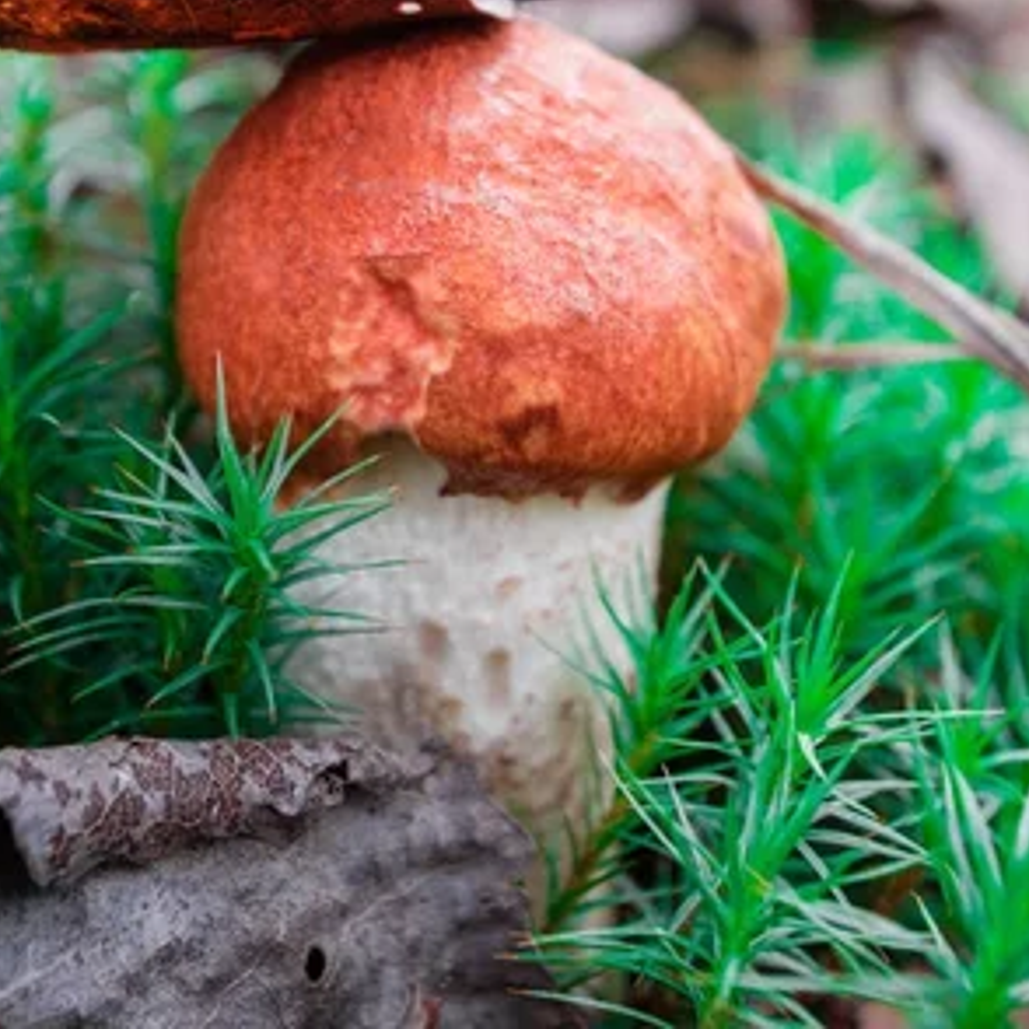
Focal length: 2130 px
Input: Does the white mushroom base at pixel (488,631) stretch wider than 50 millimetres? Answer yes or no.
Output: no
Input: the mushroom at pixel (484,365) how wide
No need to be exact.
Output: about 48 millimetres
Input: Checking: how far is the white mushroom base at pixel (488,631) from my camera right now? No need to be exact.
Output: about 182 millimetres
